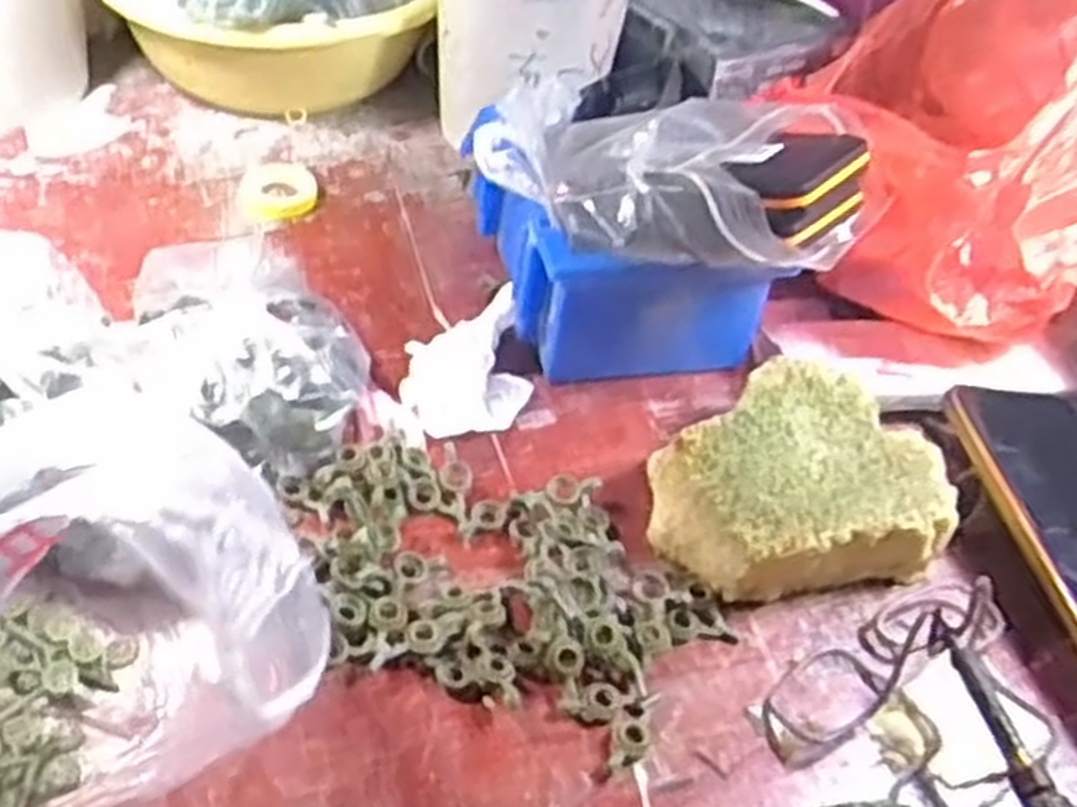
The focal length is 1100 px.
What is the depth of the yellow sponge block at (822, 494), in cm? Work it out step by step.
Edge pixels: (649, 486), (956, 488)
Actual size ≈ 12.8 cm
Size in the image = √((956 - 649)² + (488 - 486)²) = 307 px
Depth = focal length · actual size / size in the image = 1100 · 12.8 / 307 = 45.9 cm
